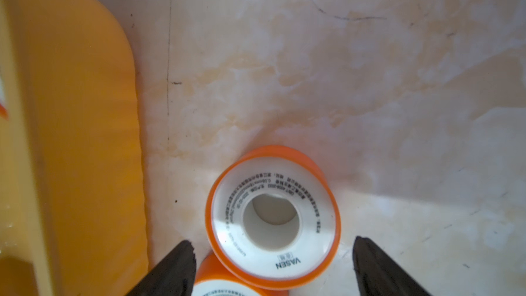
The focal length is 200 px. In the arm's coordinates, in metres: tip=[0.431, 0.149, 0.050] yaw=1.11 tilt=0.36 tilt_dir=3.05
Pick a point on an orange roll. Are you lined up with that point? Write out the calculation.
Orange roll: at (273, 217)
Spot straight below the gripper: (283, 214)
Error right in the picture: about -0.008 m
Error up in the picture: about -0.003 m
Picture right, in the arm's axes = (cos(yaw), sin(yaw)) = (cos(1.11), sin(1.11)) = (0.445, 0.896)
Picture up, in the arm's axes = (-sin(yaw), cos(yaw)) = (-0.896, 0.445)
Move = error right * picture right + error up * picture up = -0.008 * (0.445, 0.896) + (-0.003) * (-0.896, 0.445) = (-0.001, -0.009) m
Target = tip + move = (0.431, 0.149) + (-0.001, -0.009) = (0.430, 0.140) m
Length of the move = sqrt((-0.001)^2 + (-0.009)^2) = 0.009 m
Lined up (within 0.02 m)? 0.009 < 0.02, so yes
